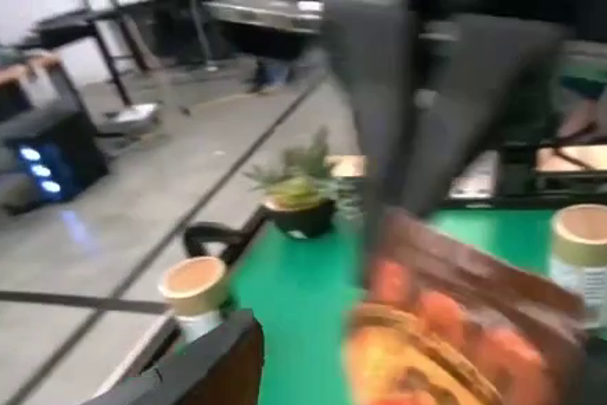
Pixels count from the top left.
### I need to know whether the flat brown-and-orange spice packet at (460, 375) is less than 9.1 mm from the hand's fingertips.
No

